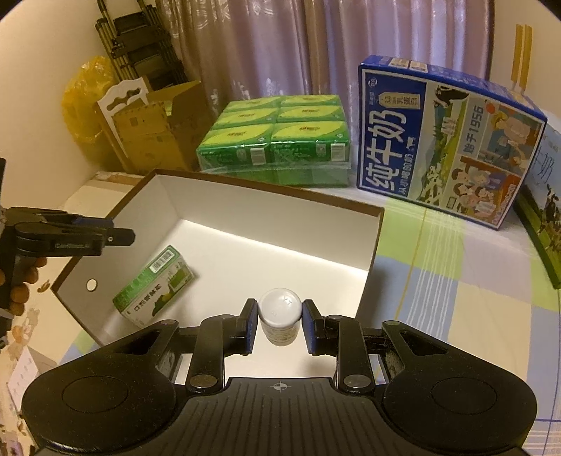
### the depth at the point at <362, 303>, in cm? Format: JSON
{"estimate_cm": 31.7}

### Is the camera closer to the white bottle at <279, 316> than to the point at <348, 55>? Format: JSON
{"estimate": true}

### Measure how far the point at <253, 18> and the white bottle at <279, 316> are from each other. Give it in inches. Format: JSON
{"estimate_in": 60.6}

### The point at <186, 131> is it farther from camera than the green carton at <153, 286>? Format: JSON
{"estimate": true}

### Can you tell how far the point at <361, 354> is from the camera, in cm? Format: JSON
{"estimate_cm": 7.0}

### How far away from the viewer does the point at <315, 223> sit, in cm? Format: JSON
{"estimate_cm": 31.6}

